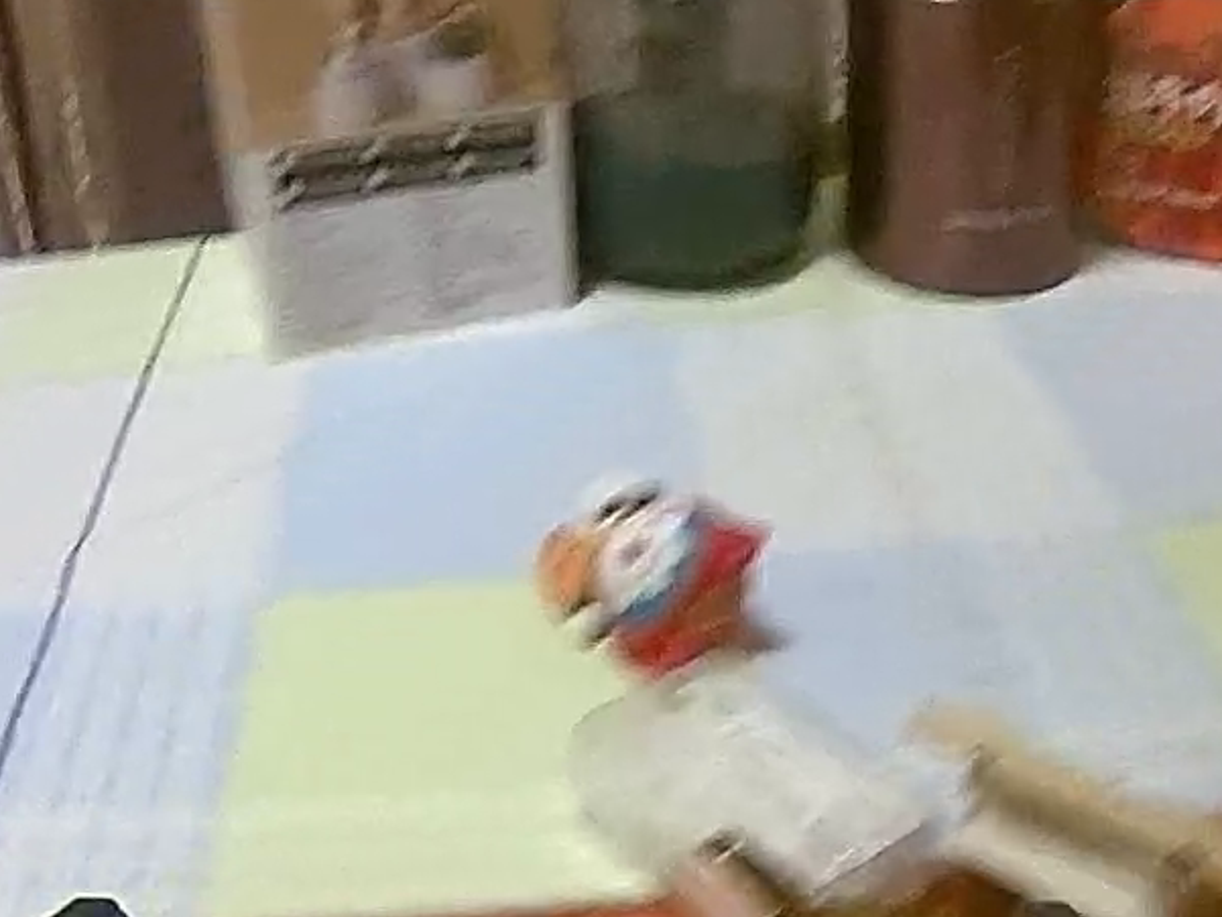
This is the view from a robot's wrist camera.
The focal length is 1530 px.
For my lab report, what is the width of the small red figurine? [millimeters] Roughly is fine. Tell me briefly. About 50 millimetres across.
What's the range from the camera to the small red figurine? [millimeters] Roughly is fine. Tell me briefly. Roughly 430 millimetres.
